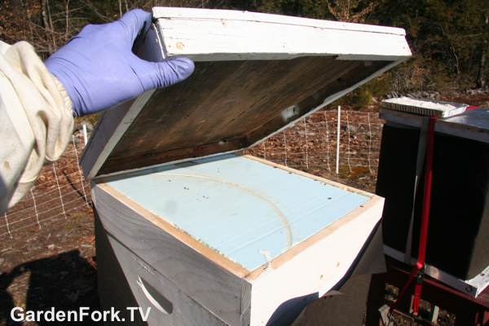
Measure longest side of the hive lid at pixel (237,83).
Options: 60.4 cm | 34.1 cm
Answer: 60.4 cm
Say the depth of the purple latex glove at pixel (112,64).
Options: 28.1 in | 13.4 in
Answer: 28.1 in
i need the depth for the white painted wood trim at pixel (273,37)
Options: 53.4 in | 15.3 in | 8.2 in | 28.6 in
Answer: 28.6 in
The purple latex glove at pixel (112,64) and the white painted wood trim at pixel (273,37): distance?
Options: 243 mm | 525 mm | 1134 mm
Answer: 243 mm
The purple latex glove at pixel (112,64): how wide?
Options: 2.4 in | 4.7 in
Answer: 4.7 in
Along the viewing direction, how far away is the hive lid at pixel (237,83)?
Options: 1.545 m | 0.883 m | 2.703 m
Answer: 0.883 m
